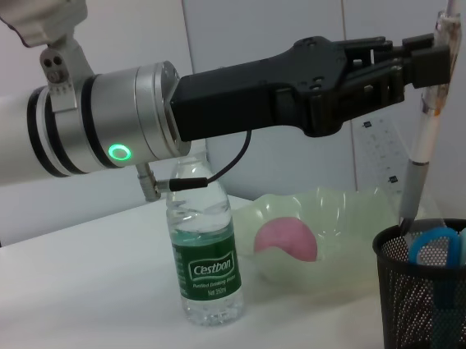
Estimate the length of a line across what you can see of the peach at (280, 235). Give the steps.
Physical size ≈ 6.1 cm
Edges: (258, 231), (315, 242)
Size in pixels = √((315 − 258)² + (242 − 231)²) = 58 px
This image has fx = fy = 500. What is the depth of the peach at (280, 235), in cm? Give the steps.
Depth = focal length × physical size / size in pixels = 500 × 6.1 / 58 = 52.6 cm
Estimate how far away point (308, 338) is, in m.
0.42
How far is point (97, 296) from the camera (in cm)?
56.8
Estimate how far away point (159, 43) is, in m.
0.89
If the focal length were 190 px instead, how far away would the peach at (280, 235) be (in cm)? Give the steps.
Depth = focal length × physical size / size in pixels = 190 × 6.1 / 58 = 20.0 cm
